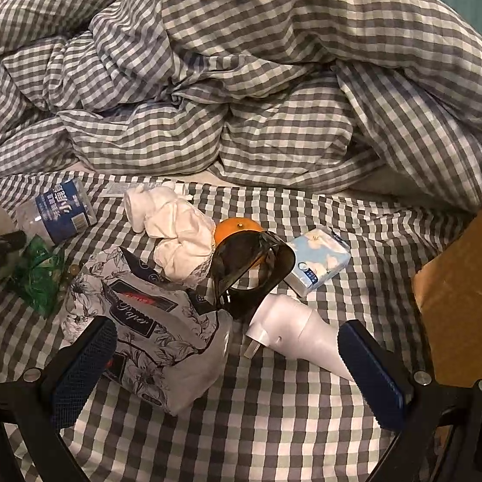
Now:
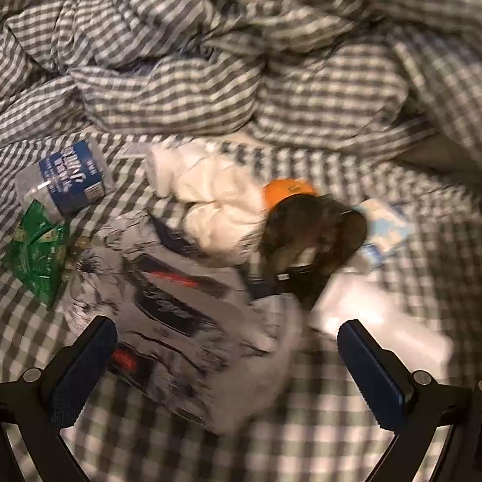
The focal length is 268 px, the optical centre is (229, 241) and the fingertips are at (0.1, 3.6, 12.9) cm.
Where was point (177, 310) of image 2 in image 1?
[139, 319]
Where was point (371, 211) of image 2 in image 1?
[312, 241]
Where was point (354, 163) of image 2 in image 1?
[304, 197]
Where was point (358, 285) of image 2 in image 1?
[285, 304]
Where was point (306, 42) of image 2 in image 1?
[262, 90]
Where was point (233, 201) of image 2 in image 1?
[190, 238]
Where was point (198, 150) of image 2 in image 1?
[167, 192]
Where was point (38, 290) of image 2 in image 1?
[37, 305]
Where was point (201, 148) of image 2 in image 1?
[170, 190]
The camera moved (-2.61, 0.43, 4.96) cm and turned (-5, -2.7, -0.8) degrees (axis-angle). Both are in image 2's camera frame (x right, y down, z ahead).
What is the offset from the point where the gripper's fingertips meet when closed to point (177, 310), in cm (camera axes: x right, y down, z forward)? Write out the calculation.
Match in image 1: (139, 319)
Lens distortion: too large to triangulate
Estimated depth ≈ 11.5 cm
Right of the camera = (x - centre x) * depth / focal length = (177 - 229) * 11.5 / 268 = -2.2 cm
Down from the camera = (y - centre y) * depth / focal length = (310 - 241) * 11.5 / 268 = 3.0 cm
Offset = (right, down, depth) - fingertips = (-2.2, 3.0, 11.5) - (0.1, 3.6, 12.9) = (-2.3, -0.6, -1.4) cm
Between the fingers? maybe
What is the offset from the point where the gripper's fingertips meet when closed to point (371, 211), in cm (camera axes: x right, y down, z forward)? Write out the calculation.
Match in image 1: (312, 241)
Lens distortion: too large to triangulate
Estimated depth ≈ 20.6 cm
Right of the camera ≈ 12.2 cm
Down from the camera ≈ -2.6 cm
Offset = (right, down, depth) - fingertips = (12.2, -2.6, 20.6) - (0.1, 3.6, 12.9) = (12.1, -6.2, 7.7) cm
Between the fingers? no
